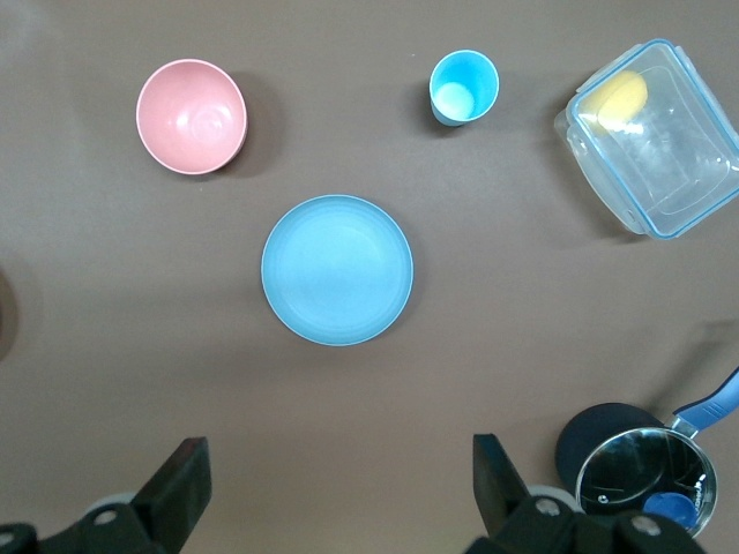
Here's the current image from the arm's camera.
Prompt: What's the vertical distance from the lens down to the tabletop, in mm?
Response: It's 600 mm up.

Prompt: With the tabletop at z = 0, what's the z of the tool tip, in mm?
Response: The tips are 446 mm up.

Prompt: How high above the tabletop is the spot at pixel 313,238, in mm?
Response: Its height is 0 mm.

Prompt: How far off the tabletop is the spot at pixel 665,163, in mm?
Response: It's 40 mm up.

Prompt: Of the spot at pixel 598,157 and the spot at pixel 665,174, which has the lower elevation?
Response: It's the spot at pixel 665,174.

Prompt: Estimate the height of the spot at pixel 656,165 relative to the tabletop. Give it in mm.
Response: It's 40 mm up.

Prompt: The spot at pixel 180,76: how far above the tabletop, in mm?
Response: Its height is 38 mm.

